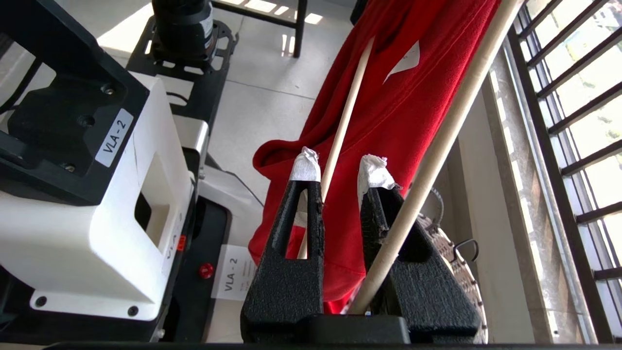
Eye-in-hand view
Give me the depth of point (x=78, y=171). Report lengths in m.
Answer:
0.178 m
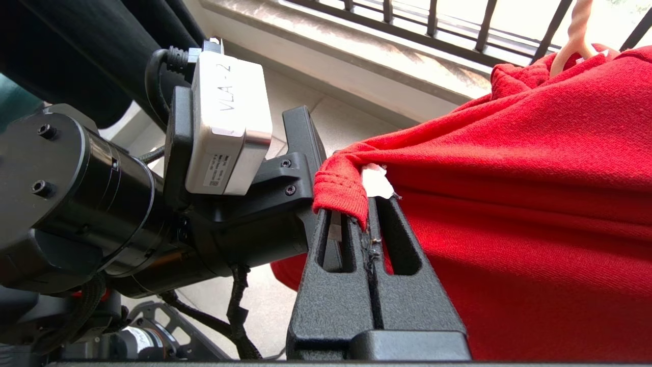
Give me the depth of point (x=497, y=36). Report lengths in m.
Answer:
0.819 m
